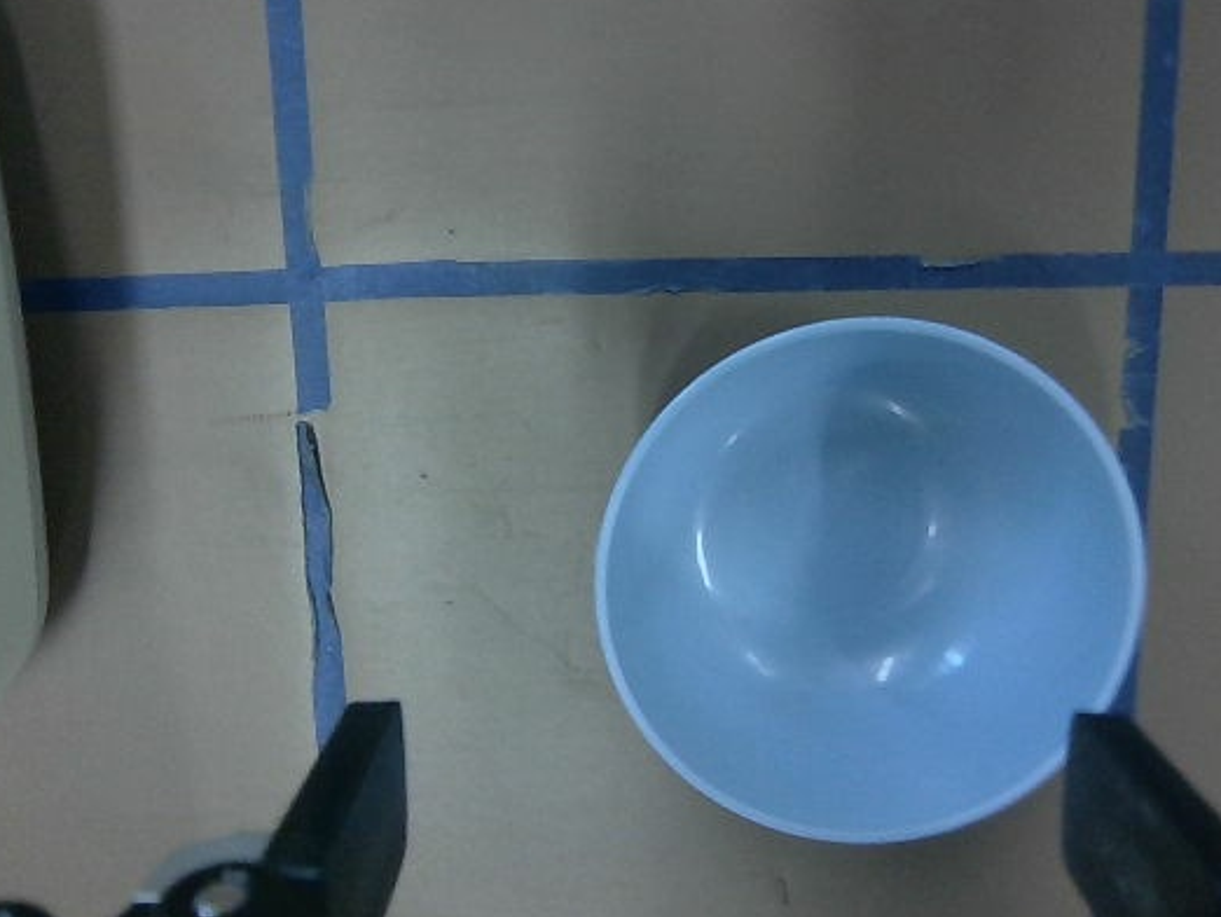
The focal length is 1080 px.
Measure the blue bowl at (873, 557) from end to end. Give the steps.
True span ≈ 13.6 cm
Edge pixels: (597, 580), (1144, 580)
Apparent span = 1144 - 597 = 547 px
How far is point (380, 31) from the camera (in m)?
0.302
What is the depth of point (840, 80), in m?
0.302
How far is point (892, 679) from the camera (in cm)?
31.5
